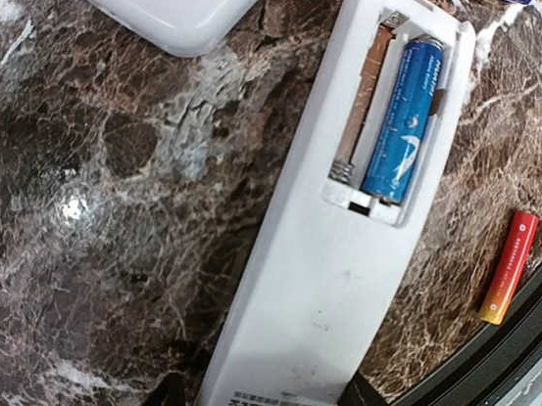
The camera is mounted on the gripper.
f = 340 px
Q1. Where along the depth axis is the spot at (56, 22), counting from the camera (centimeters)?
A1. About 7.5cm.

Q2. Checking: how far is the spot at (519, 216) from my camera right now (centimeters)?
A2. Roughly 10.4cm.

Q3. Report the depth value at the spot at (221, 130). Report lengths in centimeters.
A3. I'd estimate 8.7cm.

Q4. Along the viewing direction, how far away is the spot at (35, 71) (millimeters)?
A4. 76mm, roughly.

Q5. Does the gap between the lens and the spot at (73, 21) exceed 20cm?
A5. No.

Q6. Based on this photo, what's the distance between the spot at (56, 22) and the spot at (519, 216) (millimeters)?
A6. I get 170mm.

